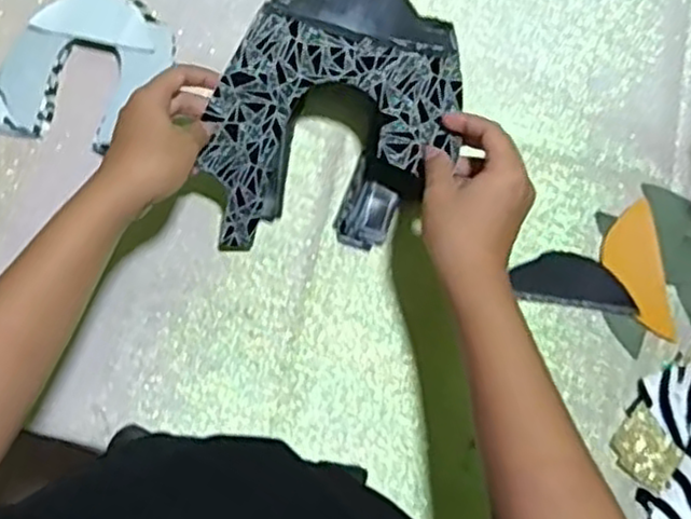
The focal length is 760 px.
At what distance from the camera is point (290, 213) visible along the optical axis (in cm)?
62.2

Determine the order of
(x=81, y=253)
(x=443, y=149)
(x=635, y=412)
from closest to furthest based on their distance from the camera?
1. (x=81, y=253)
2. (x=443, y=149)
3. (x=635, y=412)

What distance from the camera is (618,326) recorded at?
625 mm

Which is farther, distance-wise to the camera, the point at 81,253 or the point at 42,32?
the point at 42,32

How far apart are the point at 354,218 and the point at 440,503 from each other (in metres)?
0.22

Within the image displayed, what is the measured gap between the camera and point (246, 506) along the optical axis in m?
0.30

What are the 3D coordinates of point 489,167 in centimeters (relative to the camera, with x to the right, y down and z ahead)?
(9.0, -6.0, 50.0)

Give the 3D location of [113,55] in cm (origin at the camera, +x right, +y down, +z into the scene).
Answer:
(-20.3, -17.8, 63.2)

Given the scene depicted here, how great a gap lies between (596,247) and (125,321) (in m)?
0.38

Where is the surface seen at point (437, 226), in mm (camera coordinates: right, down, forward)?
(55, -22, 489)

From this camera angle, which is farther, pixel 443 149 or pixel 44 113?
pixel 44 113

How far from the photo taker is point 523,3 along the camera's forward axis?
68.6 cm

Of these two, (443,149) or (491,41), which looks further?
(491,41)

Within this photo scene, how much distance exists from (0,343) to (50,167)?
0.876ft

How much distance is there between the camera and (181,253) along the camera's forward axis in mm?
605

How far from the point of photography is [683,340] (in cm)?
61.9

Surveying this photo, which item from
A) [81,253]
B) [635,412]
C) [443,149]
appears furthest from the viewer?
[635,412]

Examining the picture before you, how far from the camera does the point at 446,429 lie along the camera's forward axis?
0.59 meters

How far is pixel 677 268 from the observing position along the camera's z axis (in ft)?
2.07

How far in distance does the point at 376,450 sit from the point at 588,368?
0.17 m

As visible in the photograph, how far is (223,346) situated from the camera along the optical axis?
0.60 metres

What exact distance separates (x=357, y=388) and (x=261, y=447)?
24.1 centimetres

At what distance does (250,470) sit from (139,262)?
0.31 meters
